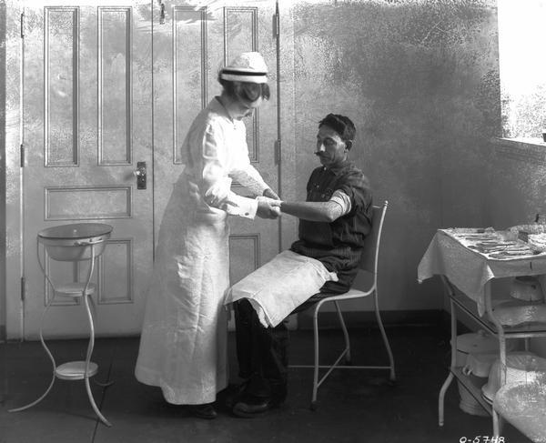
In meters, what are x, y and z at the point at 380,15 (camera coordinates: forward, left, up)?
(4.78, -0.67, 1.29)

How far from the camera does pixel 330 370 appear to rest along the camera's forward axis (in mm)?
3900

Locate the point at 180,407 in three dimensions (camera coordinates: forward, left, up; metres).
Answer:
(3.60, 0.43, -0.88)

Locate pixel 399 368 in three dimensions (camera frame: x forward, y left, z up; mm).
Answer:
(4129, -679, -795)

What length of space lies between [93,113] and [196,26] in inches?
32.5

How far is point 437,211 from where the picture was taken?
4938 mm

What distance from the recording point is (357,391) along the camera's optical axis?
149 inches

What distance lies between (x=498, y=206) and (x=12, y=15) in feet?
9.98

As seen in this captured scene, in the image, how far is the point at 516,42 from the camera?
3.99 m

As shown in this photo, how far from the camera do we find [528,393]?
2348mm

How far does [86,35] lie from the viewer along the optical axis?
465cm

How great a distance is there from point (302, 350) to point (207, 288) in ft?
4.01

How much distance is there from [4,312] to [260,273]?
199 centimetres

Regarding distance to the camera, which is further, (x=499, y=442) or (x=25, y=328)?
(x=25, y=328)

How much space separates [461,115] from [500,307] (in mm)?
1856

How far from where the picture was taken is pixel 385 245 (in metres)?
4.95

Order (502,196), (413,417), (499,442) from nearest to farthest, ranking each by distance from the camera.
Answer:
(499,442), (413,417), (502,196)

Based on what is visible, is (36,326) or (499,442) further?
(36,326)

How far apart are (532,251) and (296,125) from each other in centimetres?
219

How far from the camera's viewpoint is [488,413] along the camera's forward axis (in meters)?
3.38

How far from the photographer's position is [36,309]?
471cm

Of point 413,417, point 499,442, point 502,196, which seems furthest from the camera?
point 502,196

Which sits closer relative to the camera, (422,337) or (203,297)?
(203,297)
